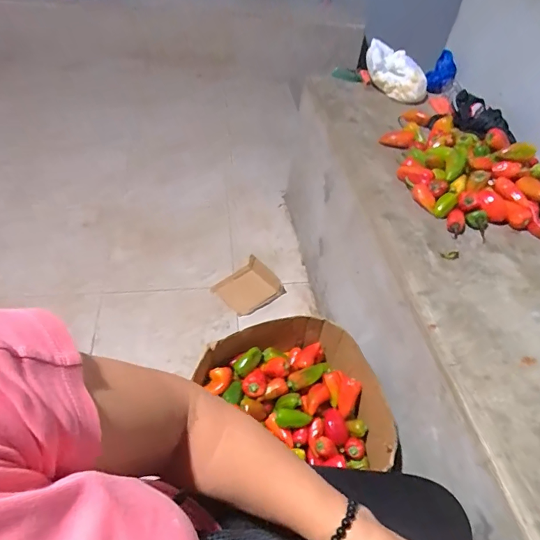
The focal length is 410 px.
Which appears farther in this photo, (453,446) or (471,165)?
(471,165)

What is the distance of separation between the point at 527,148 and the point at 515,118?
0.202m

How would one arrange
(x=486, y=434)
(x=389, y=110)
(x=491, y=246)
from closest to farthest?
1. (x=486, y=434)
2. (x=491, y=246)
3. (x=389, y=110)

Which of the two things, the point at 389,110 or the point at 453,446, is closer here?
the point at 453,446

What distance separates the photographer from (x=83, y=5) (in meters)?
1.918

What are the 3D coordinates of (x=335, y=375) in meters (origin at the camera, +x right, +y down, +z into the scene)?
(0.140, 0.224, 0.865)

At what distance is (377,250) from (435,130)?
402mm

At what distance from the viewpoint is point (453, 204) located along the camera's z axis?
0.835 meters

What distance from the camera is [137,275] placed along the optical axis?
4.319 ft

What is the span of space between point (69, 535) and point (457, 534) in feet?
1.575

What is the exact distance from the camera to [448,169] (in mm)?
869

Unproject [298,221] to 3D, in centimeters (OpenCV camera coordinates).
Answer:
(10.1, -16.9, 142.3)

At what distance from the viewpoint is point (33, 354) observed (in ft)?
0.703

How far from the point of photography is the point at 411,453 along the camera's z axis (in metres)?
0.684

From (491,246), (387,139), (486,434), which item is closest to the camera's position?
(486,434)

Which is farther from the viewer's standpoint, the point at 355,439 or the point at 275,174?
the point at 275,174

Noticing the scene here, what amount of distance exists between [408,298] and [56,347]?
59.4 cm

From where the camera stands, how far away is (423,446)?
2.166ft

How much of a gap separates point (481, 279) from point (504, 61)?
617mm

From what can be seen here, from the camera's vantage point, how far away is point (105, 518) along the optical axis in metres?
0.185

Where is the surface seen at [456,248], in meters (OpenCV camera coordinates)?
(0.361, -0.041, 0.790)

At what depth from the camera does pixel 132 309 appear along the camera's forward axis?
125.7cm

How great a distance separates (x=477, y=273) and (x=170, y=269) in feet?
3.003
